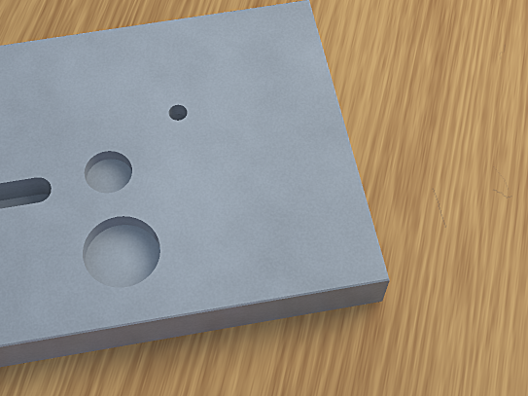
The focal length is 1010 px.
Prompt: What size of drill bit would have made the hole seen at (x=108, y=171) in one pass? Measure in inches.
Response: 0.6

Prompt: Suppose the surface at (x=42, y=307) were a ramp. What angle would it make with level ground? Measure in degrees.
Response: 0

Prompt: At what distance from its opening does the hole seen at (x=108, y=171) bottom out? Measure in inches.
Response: 0.2

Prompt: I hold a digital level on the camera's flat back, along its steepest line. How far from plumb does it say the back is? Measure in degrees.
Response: 62

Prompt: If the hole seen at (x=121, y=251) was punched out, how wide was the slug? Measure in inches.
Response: 1.0

